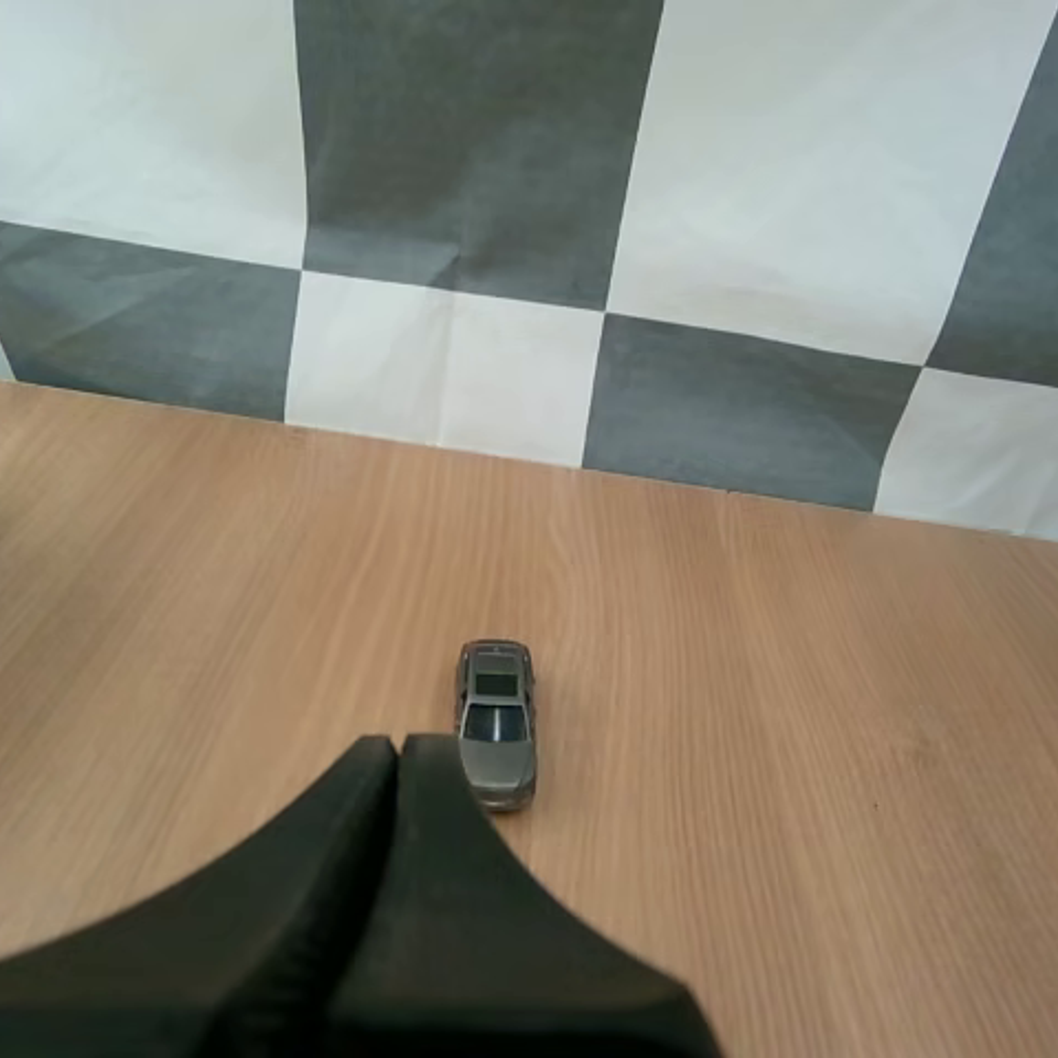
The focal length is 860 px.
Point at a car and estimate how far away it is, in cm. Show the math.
Pixel: (492, 717)
Edge pixels: (457, 726), (534, 724)
Size in pixels = √((534 − 457)² + (726 − 724)²) = 77 px
Real size ≈ 2.4 cm
Depth = focal length × real size / size in pixels = 860 × 2.4 / 77 = 26.8 cm
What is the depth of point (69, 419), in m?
0.422
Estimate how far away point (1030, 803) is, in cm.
29.7
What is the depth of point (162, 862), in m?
0.237
